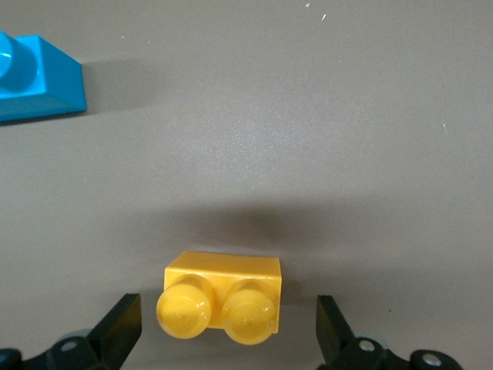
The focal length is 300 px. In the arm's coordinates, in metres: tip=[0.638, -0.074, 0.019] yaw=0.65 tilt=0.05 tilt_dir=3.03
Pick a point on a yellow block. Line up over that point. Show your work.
Yellow block: pixel (222, 296)
Where the gripper would land: (230, 301)
Offset right in the picture ≈ -0.005 m
Offset up in the picture ≈ 0.001 m
Picture right, in the arm's axes = (cos(yaw), sin(yaw)) = (cos(0.65), sin(0.65)) = (0.796, 0.605)
Picture up, in the arm's axes = (-sin(yaw), cos(yaw)) = (-0.605, 0.796)
Move = offset right × picture right + offset up × picture up = -0.005 × (0.796, 0.605) + 0.001 × (-0.605, 0.796) = (-0.005, -0.002) m
Target = tip + move = (0.638, -0.074) + (-0.005, -0.002) = (0.633, -0.076) m
Length of the move = √((-0.005)² + (-0.002)²) = 0.005 m
Already lined up (within 0.02 m)? 0.005 < 0.02, so yes
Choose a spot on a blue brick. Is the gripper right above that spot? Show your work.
Blue brick: pixel (38, 76)
Where the gripper would land: (230, 301)
Offset right in the picture ≈ -0.097 m
Offset up in the picture ≈ 0.123 m
Picture right, in the arm's axes = (cos(yaw), sin(yaw)) = (cos(0.65), sin(0.65)) = (0.796, 0.605)
Picture up, in the arm's axes = (-sin(yaw), cos(yaw)) = (-0.605, 0.796)
Move = offset right × picture right + offset up × picture up = -0.097 × (0.796, 0.605) + 0.123 × (-0.605, 0.796) = (-0.152, 0.039) m
Target = tip + move = (0.638, -0.074) + (-0.152, 0.039) = (0.486, -0.035) m
Length of the move = √((-0.152)² + 0.039²) = 0.157 m
Lined up (within 0.02 m)? 0.157 ≥ 0.02, so no
